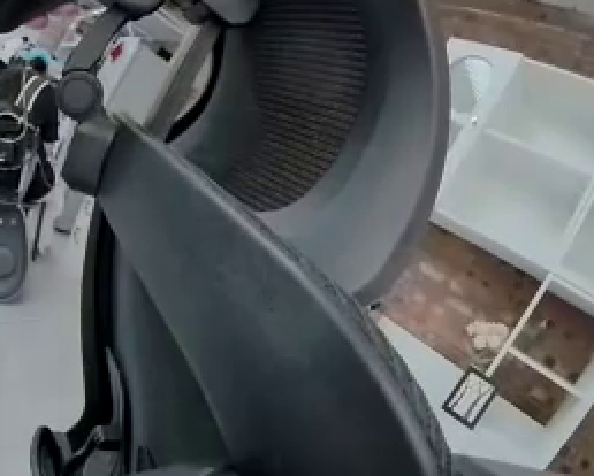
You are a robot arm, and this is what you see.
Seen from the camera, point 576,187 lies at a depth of 0.911m.
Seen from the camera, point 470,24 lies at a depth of 1.531m.
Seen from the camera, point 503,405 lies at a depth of 0.994m.
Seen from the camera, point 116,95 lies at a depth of 2.508m.
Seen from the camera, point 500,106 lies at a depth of 1.071m.
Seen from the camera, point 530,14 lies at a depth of 1.351m.
